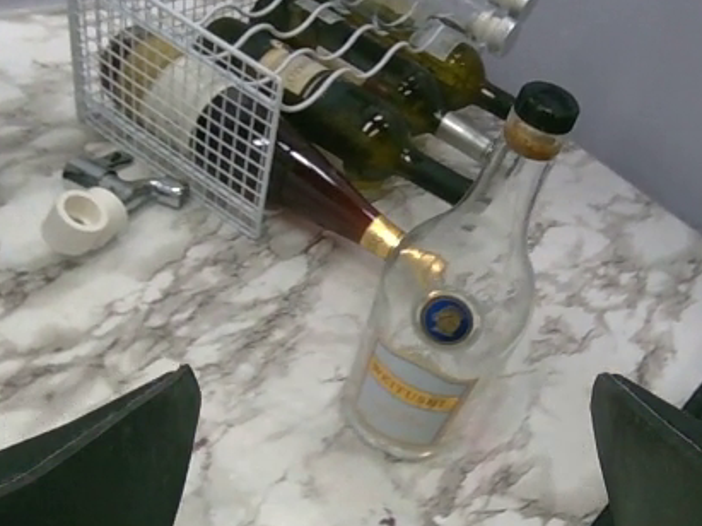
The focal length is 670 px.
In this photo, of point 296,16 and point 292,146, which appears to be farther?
point 296,16

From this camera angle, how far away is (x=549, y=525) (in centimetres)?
42.6

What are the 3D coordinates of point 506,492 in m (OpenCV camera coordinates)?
(0.105, 0.156, 0.438)

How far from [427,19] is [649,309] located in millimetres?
338

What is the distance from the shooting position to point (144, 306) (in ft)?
1.602

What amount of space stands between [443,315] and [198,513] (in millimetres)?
186

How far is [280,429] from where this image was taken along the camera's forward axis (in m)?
0.439

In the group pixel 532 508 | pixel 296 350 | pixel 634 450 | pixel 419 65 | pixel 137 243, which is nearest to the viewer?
pixel 634 450

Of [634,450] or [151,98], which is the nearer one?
[634,450]

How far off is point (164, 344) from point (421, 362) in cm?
19.4

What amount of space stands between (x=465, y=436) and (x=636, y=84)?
51.0 centimetres

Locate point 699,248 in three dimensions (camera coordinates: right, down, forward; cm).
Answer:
(38.0, -1.7, 69.5)

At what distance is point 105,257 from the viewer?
0.513 meters

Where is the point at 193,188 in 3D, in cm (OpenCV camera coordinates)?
(-12.7, -6.0, 56.9)

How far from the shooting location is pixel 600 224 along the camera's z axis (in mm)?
684

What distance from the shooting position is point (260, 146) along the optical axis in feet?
1.643

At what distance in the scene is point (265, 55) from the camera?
0.615 m

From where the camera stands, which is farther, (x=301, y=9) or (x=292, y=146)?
(x=301, y=9)

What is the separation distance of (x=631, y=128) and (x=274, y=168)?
0.472 meters

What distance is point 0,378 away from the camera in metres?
0.428

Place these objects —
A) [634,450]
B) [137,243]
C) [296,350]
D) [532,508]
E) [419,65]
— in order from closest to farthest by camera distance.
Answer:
[634,450] → [532,508] → [296,350] → [137,243] → [419,65]

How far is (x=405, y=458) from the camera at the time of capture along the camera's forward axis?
439mm

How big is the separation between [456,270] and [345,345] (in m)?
0.179
